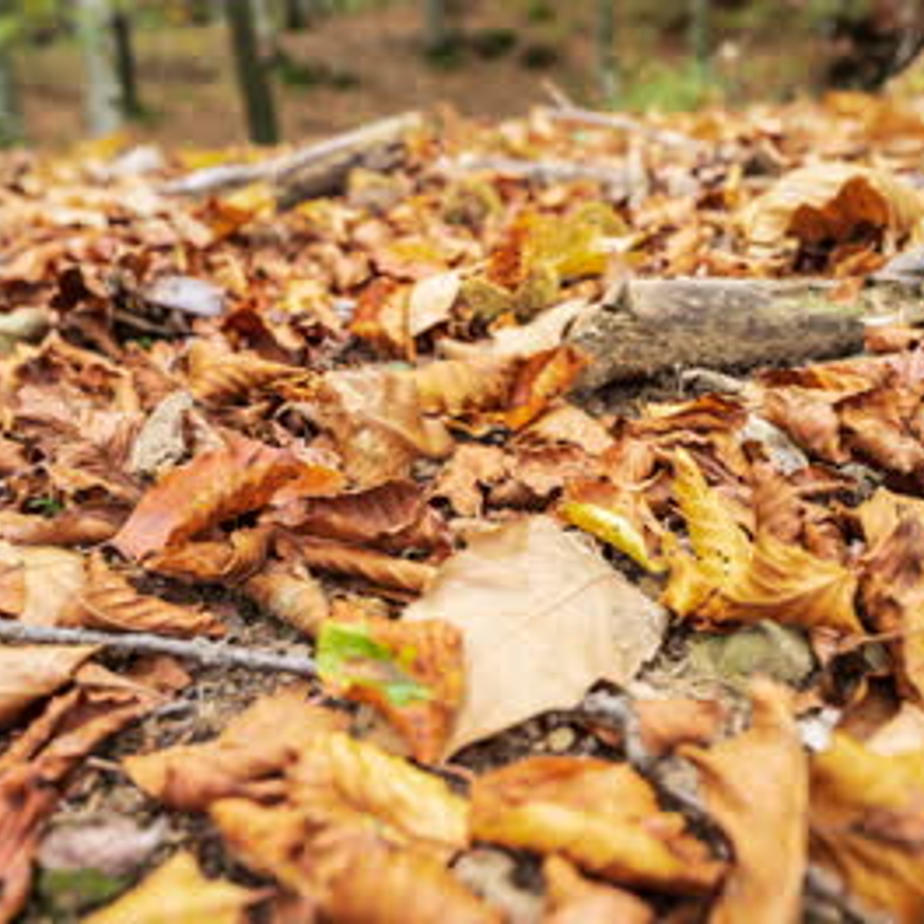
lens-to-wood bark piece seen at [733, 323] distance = 16.2in
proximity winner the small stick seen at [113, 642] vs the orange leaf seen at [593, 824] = the orange leaf
